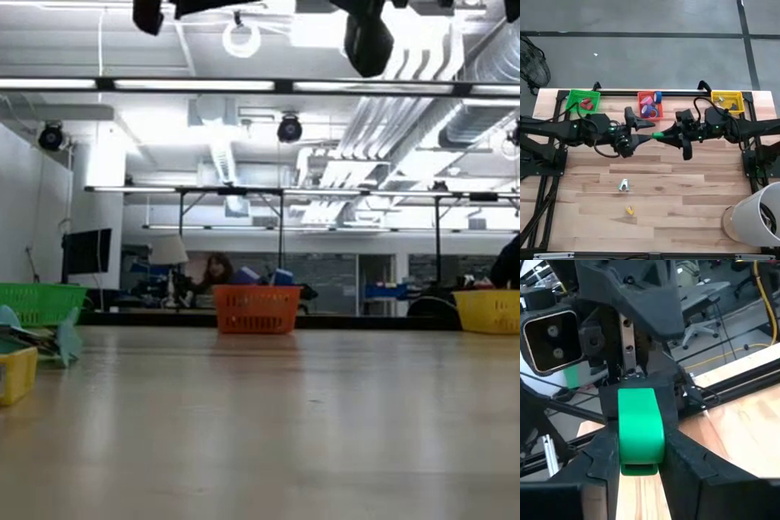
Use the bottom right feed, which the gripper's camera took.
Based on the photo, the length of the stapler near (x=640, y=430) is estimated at 38 millimetres.
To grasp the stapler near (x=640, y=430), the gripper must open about 18 millimetres.
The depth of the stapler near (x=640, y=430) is 88 millimetres.
